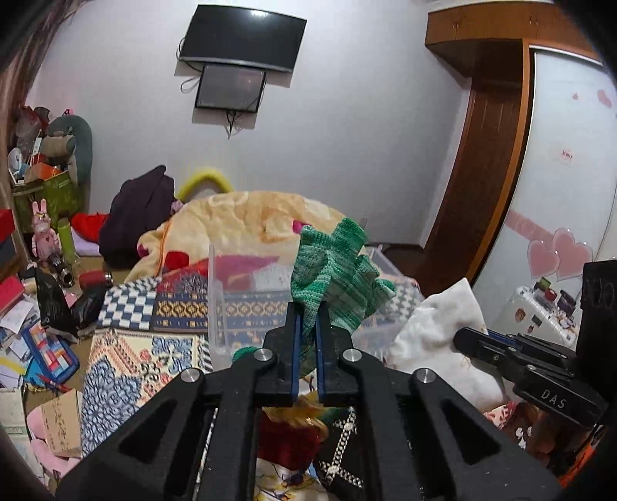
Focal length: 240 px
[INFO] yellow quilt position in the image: x=247, y=220
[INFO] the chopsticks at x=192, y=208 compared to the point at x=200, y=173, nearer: No chopsticks in view
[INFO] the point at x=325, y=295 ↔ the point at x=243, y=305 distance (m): 0.22
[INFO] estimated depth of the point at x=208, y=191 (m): 1.46
